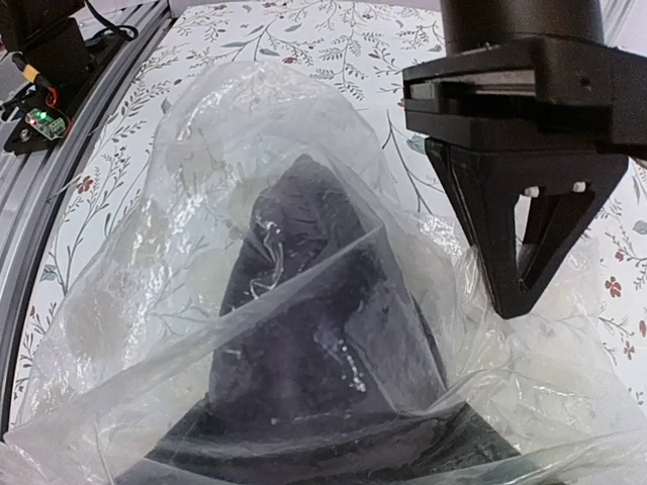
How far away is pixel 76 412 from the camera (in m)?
0.121

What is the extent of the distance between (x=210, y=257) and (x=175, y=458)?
119 mm

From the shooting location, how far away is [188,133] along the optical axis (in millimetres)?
216

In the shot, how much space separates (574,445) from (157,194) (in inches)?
11.07

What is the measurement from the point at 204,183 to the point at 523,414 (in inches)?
8.61

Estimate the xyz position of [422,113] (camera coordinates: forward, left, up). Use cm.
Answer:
(11.6, -3.5, 4.6)

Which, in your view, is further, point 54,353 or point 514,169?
point 54,353

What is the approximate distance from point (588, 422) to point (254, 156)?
0.839 feet

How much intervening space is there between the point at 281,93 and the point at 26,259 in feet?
0.729

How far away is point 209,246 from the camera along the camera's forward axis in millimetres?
175

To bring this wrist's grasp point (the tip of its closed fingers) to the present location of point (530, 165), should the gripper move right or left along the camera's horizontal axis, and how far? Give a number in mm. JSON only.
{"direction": "right", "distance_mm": 55}

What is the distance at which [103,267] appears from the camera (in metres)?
0.167

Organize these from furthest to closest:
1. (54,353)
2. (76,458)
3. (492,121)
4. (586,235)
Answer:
(586,235), (54,353), (76,458), (492,121)

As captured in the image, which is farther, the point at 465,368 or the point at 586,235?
the point at 586,235

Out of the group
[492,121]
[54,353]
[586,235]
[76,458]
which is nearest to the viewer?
[492,121]

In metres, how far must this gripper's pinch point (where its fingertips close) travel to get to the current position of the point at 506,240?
0.078

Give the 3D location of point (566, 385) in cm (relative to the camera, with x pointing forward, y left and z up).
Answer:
(14.7, -13.4, -8.0)

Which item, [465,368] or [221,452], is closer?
[221,452]

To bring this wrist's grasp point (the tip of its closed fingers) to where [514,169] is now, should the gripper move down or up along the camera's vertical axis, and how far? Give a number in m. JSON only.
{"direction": "up", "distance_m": 0.072}

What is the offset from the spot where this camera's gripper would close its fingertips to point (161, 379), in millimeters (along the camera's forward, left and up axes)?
(43, 76, -11)

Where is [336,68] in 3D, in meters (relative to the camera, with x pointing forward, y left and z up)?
(0.277, -0.009, 0.152)

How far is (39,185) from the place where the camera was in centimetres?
20.2

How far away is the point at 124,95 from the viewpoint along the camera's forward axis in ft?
0.843

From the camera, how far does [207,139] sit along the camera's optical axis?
0.700 ft

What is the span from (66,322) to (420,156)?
241 mm

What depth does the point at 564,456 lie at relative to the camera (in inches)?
4.98

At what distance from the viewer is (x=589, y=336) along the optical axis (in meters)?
0.161
